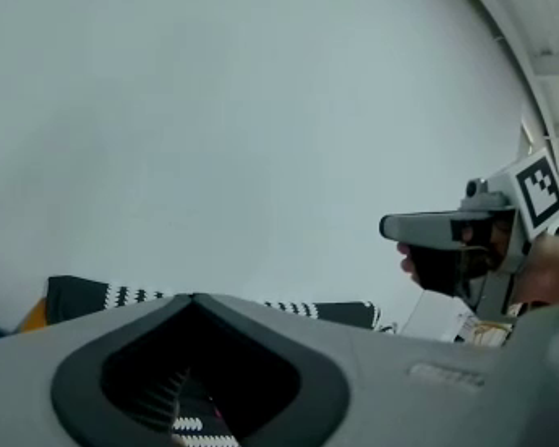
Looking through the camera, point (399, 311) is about 166.9 cm away.
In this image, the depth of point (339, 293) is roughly 129.9 cm.
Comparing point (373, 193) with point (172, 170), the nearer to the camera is point (172, 170).
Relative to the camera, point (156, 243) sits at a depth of 77.5 cm.
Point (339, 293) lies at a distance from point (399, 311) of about 66.8 cm.
